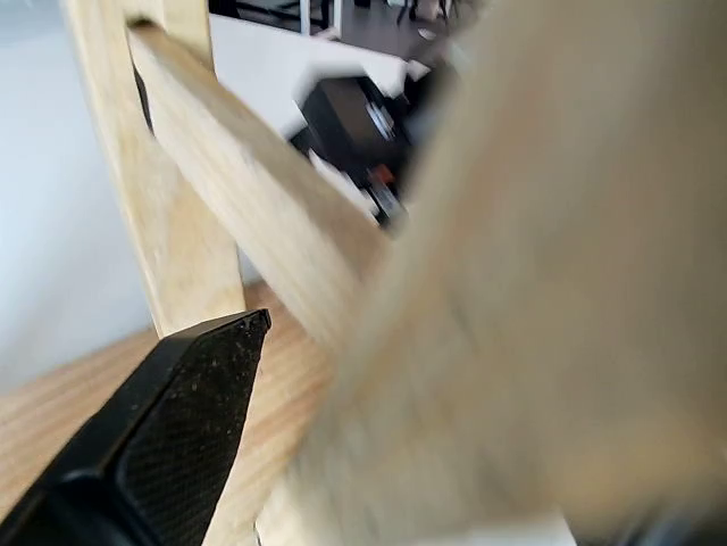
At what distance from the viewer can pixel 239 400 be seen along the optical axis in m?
0.078

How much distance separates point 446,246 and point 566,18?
0.035 metres

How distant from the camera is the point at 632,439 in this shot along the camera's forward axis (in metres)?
0.051

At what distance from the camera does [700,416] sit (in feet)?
0.154

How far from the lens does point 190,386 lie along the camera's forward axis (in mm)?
63

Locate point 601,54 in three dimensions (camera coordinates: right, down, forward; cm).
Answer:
(3.0, -3.2, 4.5)

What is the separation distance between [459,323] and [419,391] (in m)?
0.016

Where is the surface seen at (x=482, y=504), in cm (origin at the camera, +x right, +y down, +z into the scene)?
(2.0, 3.8, 6.3)

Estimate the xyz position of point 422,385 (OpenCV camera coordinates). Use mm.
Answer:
(9, 17, 65)

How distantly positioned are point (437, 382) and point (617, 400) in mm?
27

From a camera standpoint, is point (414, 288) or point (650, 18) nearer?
point (650, 18)

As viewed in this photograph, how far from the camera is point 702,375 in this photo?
0.046 meters

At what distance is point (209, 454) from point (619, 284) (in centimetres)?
7.5

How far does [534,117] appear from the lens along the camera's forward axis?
0.051 metres

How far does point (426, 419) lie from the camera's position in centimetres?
6.6

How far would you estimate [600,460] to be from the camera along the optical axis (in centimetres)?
4.8

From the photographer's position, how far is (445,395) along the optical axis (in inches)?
2.43

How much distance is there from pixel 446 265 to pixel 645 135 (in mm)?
32
